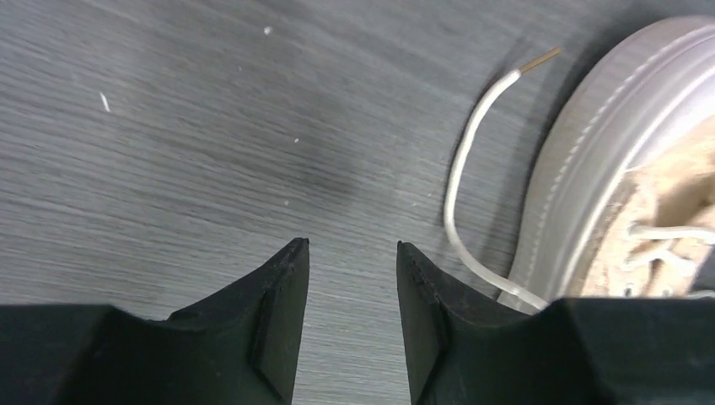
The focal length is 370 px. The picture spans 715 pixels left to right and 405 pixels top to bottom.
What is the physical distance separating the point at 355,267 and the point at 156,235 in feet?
0.318

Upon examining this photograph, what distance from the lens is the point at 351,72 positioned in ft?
0.514

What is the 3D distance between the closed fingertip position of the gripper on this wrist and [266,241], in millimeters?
50

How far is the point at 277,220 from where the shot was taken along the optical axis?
0.574 ft

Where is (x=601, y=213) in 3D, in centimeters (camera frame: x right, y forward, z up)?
(10.7, 15.8, -0.4)

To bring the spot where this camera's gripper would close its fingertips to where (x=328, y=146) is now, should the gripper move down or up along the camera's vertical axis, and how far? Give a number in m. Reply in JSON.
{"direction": "up", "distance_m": 0.044}

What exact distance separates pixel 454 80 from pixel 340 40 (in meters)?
0.056

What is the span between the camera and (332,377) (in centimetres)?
22.0

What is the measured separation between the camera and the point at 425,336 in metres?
0.085

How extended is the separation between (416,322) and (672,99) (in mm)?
137

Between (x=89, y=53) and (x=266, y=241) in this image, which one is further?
(x=266, y=241)

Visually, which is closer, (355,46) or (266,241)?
(355,46)

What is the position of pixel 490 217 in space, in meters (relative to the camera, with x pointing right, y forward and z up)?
(0.073, 0.201, -0.007)

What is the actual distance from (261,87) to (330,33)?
0.119ft

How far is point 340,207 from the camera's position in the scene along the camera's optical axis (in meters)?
0.179

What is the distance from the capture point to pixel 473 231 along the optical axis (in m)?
0.202

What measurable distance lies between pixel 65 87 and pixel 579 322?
175 millimetres

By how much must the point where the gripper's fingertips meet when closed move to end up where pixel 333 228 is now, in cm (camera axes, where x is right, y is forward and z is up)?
(-0.9, 3.3, 0.6)

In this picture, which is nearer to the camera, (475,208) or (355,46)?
(355,46)

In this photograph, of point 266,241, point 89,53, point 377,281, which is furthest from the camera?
point 377,281

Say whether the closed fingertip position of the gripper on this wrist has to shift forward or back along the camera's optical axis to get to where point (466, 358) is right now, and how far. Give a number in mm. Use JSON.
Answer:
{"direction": "back", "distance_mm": 94}

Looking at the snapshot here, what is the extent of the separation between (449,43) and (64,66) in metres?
0.154

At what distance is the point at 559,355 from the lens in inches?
1.40

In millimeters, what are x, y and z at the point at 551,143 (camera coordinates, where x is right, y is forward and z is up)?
(97, 181, 31)

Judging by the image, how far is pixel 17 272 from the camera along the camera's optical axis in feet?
0.516

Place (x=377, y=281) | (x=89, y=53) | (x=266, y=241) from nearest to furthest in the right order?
(x=89, y=53) → (x=266, y=241) → (x=377, y=281)

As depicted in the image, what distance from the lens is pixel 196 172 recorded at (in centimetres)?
15.8
